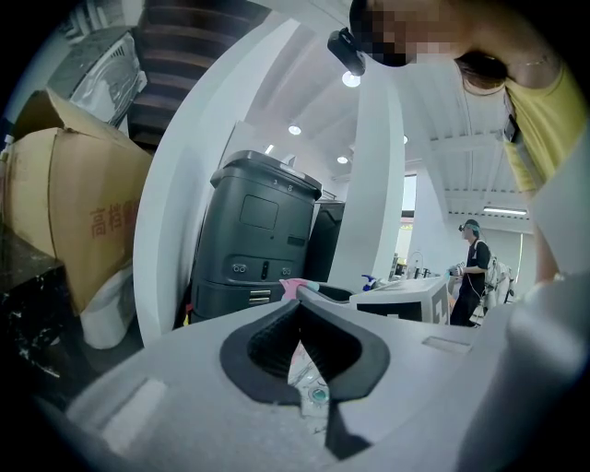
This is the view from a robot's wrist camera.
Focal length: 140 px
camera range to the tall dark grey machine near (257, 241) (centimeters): 58.7
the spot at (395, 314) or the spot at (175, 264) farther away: spot at (175, 264)
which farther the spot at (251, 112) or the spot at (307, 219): spot at (251, 112)
